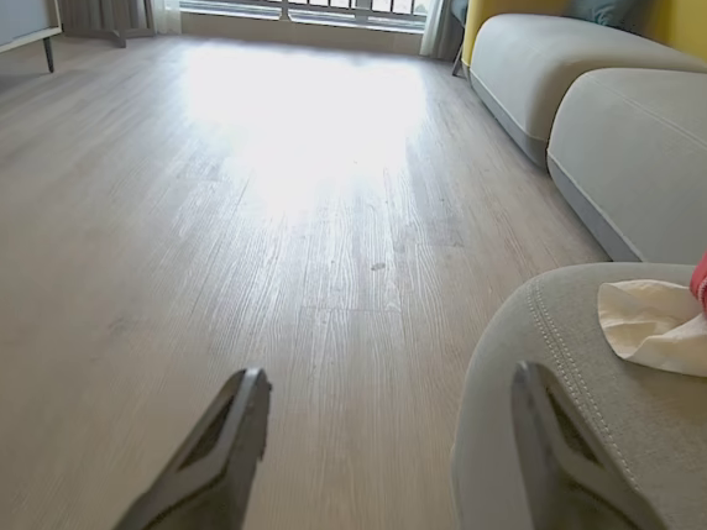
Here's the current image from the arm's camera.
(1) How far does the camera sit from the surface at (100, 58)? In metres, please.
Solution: 2.858 metres
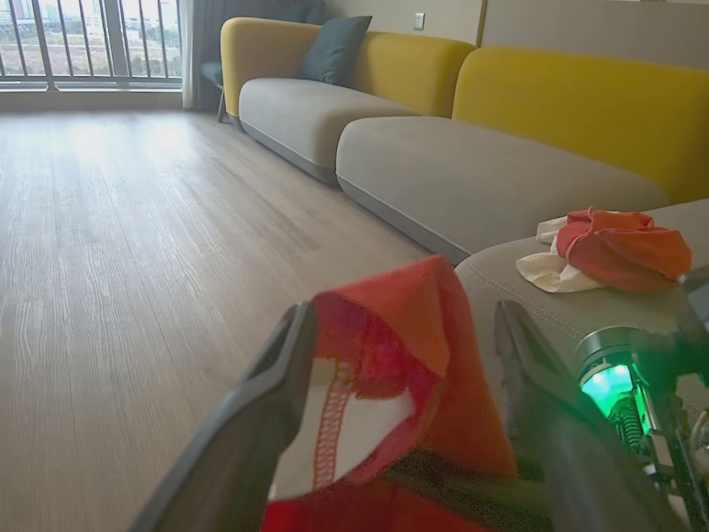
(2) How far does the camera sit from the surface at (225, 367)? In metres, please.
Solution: 0.996 metres
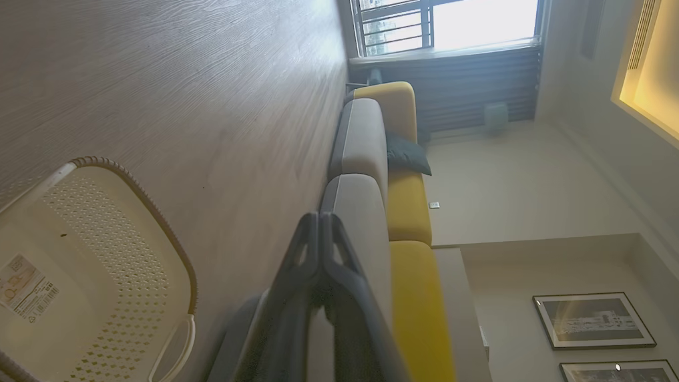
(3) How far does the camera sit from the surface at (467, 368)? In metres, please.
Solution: 1.925 metres
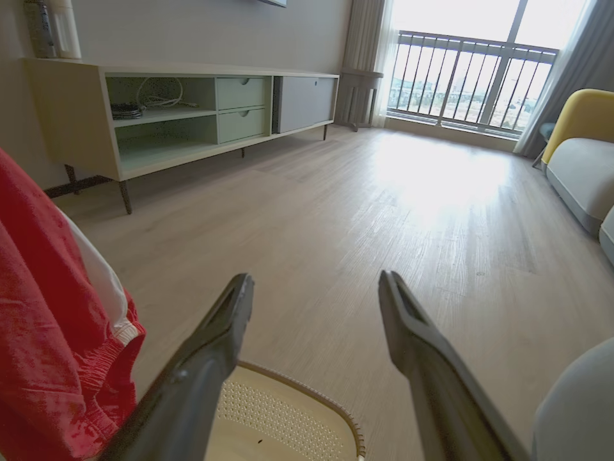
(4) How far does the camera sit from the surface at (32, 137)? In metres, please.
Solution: 1.185 metres
